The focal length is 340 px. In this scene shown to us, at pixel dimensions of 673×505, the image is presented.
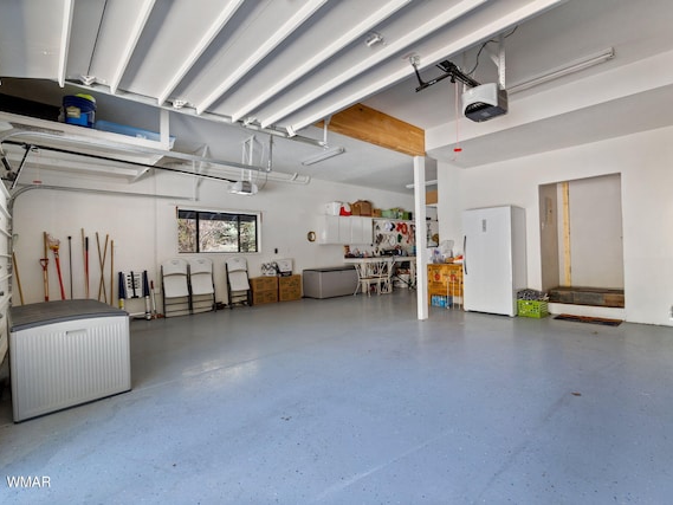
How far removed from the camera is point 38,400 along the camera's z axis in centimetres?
251

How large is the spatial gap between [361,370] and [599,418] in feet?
6.14

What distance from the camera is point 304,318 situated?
237 inches

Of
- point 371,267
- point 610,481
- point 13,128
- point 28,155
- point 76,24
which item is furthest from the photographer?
point 371,267

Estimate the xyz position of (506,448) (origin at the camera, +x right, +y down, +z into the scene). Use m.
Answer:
(1.01, 1.16, 2.01)

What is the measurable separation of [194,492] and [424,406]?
5.38 feet

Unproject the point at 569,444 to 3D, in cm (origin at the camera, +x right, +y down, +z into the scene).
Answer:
(141, 116, 205)

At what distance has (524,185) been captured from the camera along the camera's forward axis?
6.26 meters

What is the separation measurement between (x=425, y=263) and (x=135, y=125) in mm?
4913

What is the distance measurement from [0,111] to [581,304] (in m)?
8.09

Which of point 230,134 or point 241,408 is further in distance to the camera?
point 230,134

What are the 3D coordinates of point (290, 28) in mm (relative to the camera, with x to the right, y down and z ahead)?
(-317, -1527, 2302)

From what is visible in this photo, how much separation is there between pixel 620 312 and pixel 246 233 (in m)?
7.28

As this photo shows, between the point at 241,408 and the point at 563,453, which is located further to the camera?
the point at 241,408

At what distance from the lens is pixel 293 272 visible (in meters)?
8.79

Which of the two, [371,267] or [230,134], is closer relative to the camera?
[230,134]

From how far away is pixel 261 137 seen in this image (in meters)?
5.40

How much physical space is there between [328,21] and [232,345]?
3.68m

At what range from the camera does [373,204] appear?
1051cm

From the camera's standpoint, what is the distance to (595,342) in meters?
4.20

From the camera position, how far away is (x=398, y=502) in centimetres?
161

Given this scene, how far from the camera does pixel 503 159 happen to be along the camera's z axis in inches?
250

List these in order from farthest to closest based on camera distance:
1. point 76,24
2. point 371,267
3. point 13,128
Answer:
1. point 371,267
2. point 13,128
3. point 76,24
